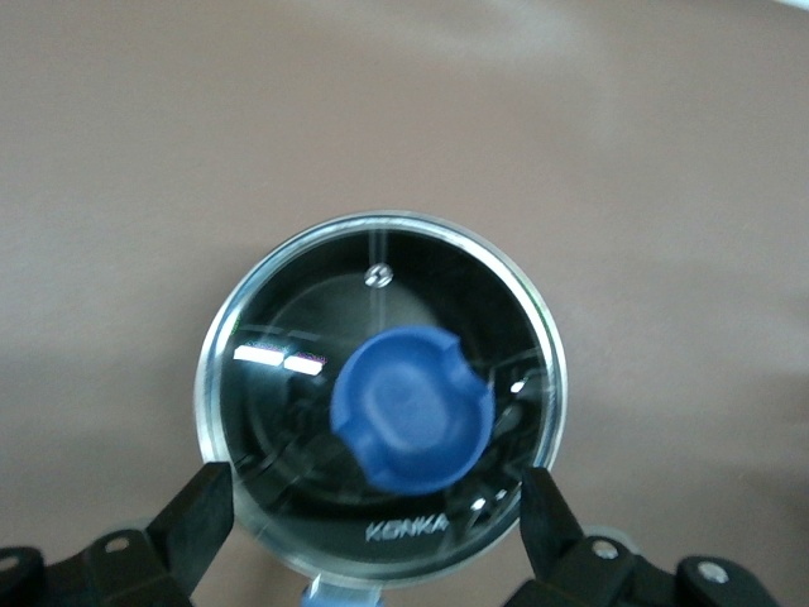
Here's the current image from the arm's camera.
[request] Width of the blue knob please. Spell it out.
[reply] five centimetres
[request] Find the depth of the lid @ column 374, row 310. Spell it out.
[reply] twenty-five centimetres
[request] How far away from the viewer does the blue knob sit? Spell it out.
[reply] eighteen centimetres
